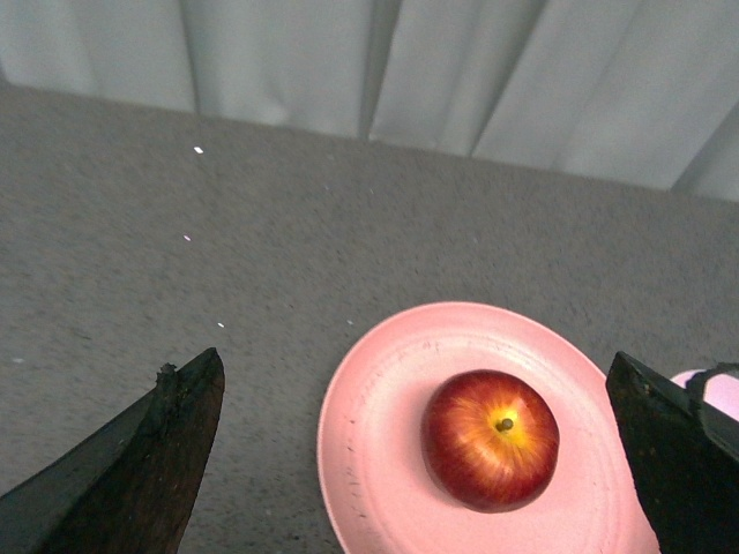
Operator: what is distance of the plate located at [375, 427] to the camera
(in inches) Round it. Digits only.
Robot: 12
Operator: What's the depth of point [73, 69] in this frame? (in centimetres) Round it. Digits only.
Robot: 50
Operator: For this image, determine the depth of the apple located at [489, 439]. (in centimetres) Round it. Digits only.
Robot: 25
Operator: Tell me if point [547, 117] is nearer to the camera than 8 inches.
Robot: No
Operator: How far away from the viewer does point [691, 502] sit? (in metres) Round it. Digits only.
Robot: 0.08
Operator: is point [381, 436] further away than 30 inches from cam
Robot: No
